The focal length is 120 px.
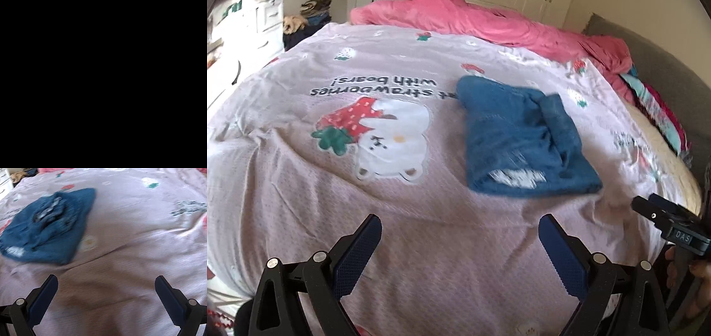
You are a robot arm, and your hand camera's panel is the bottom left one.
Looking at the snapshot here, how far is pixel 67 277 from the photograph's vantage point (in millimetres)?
151

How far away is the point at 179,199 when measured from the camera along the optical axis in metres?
0.237

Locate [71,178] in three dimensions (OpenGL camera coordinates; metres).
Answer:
(-0.145, 0.328, -0.456)

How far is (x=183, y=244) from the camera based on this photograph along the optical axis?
0.159 m

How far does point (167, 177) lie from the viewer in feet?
1.091

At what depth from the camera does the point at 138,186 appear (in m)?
0.310

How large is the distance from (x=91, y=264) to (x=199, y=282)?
0.481 feet

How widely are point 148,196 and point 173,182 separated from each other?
152mm

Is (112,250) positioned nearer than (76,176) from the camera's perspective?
Yes

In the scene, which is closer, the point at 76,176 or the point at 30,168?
the point at 76,176

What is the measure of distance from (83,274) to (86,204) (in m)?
0.162

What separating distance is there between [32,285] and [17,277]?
4.7 centimetres

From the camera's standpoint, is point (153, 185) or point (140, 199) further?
point (153, 185)

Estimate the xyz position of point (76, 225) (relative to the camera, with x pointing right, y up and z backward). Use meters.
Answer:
(-0.048, 0.047, -0.205)

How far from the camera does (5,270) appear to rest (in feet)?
0.592

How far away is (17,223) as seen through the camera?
0.197 metres

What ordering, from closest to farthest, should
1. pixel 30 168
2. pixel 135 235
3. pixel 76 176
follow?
pixel 135 235 → pixel 76 176 → pixel 30 168

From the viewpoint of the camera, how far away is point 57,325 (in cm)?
11.6

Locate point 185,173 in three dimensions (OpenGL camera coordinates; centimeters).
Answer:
(32.0, 29.6, -31.1)

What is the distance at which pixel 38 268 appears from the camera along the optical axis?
161mm

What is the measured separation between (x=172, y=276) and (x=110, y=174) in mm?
455

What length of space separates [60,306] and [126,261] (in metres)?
0.101

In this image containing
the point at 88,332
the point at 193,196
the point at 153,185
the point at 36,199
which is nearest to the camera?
the point at 88,332
